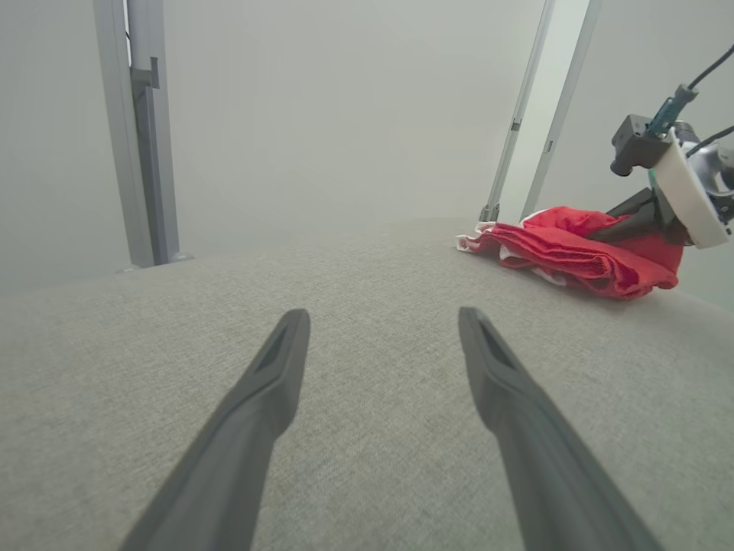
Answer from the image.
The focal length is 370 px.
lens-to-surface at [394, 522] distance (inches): 5.2
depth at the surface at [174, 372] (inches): 7.6
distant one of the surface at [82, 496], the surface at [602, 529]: surface at [82, 496]
